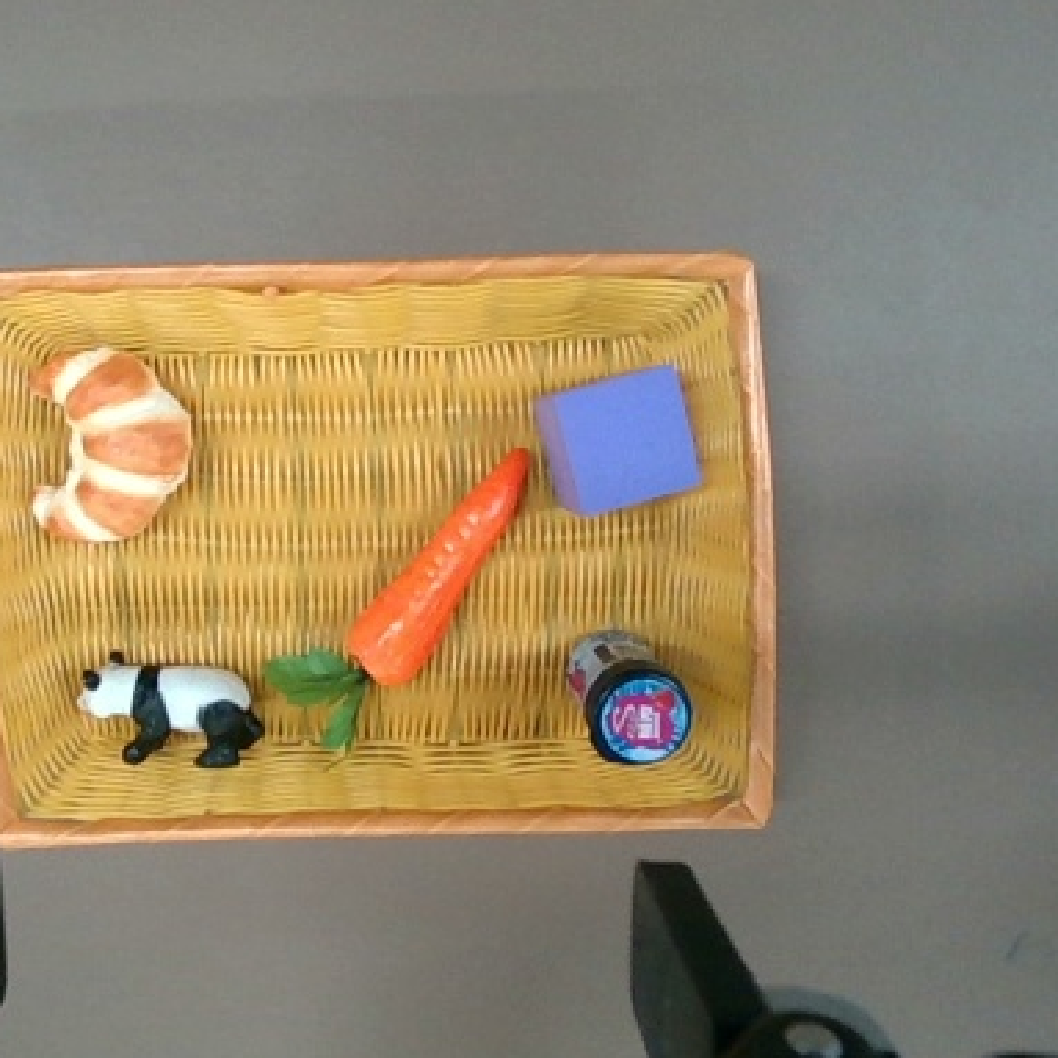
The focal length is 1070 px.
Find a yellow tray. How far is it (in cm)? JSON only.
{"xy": [354, 396], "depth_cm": 57.3}
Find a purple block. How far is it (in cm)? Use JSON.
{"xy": [617, 437], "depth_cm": 51.2}
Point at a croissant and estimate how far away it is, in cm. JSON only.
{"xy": [128, 424], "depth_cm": 52.4}
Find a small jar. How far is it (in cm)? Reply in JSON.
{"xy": [636, 703], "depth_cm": 50.1}
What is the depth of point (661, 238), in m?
0.569
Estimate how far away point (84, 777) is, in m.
0.561
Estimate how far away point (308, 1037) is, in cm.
61.4
